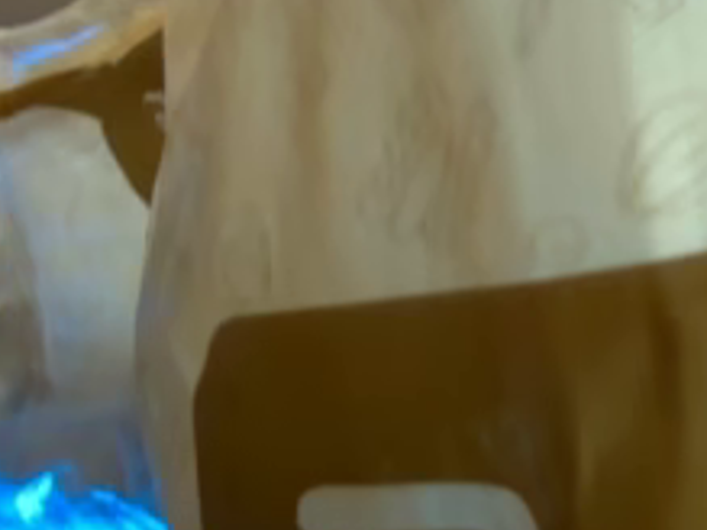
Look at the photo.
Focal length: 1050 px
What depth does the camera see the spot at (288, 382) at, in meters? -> 0.062
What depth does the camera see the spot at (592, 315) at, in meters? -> 0.055
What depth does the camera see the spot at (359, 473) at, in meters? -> 0.061
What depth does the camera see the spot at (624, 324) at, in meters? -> 0.055
